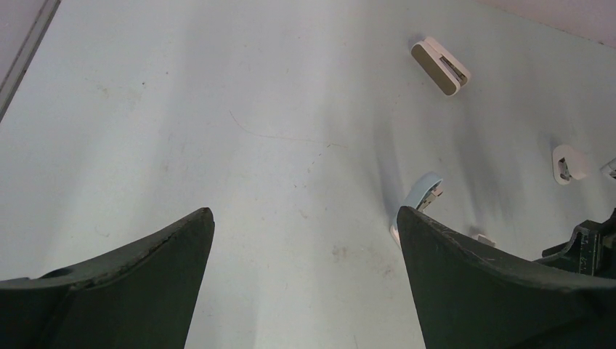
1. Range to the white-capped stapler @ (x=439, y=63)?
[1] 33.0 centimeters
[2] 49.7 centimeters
[2]
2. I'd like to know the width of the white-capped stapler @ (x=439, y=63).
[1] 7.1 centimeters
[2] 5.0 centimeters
[2]
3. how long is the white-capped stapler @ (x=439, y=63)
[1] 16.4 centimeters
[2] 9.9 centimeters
[2]
